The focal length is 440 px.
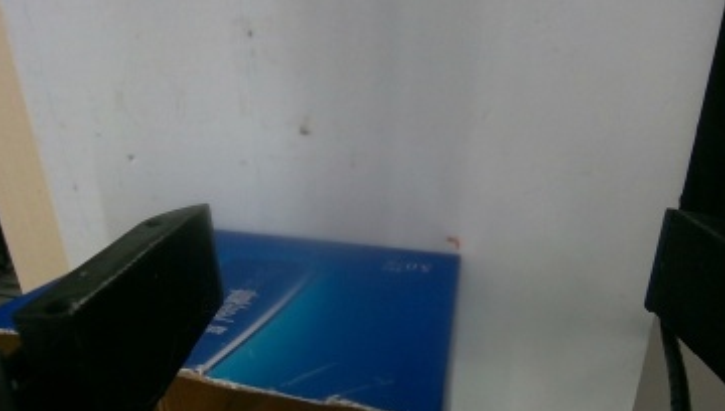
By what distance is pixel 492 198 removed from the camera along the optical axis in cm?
30.2

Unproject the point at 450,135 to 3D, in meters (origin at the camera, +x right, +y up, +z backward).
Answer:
(0.060, 0.047, -0.296)

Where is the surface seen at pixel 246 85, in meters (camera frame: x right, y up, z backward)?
(-0.083, 0.087, -0.322)

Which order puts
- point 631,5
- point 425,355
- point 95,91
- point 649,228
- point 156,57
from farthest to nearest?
point 95,91
point 156,57
point 649,228
point 631,5
point 425,355

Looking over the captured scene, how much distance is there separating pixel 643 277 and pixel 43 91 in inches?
18.99

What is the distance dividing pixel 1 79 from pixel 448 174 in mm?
375

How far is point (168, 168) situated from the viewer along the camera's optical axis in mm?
362

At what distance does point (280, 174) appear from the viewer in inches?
13.29

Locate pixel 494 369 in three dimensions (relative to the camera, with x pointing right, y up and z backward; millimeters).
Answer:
(107, -132, -345)

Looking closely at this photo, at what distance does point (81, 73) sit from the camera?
0.35 meters

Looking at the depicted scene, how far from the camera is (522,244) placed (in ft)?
1.00

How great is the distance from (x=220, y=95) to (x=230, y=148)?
0.129ft

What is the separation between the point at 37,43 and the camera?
356mm

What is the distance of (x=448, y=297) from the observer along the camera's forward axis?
0.869 ft

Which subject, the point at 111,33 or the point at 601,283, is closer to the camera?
the point at 601,283

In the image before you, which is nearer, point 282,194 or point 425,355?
point 425,355

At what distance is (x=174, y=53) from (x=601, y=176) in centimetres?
31.3

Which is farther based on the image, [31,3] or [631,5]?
[31,3]

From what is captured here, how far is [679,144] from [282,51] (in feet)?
0.88

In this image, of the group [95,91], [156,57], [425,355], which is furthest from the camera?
[95,91]

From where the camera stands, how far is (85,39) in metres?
0.34

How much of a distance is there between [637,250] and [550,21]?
0.16 meters

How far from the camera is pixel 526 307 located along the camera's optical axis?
32.1 cm
